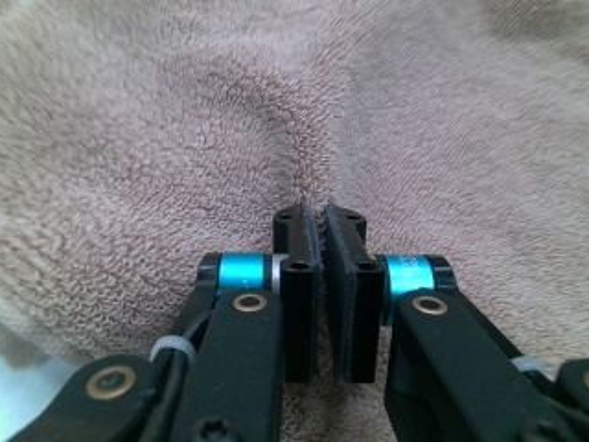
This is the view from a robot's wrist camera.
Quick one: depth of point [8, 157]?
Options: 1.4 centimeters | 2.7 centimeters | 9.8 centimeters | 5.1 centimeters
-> 9.8 centimeters
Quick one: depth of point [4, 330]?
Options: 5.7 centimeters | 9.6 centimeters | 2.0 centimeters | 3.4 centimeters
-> 9.6 centimeters
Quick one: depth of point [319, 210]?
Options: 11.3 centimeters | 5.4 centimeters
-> 11.3 centimeters
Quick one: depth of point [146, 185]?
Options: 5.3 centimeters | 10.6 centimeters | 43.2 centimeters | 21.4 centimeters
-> 10.6 centimeters
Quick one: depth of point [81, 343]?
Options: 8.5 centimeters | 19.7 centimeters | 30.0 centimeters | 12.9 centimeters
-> 8.5 centimeters
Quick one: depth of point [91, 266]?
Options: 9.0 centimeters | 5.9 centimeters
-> 9.0 centimeters
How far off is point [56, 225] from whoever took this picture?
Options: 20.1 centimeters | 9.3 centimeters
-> 9.3 centimeters
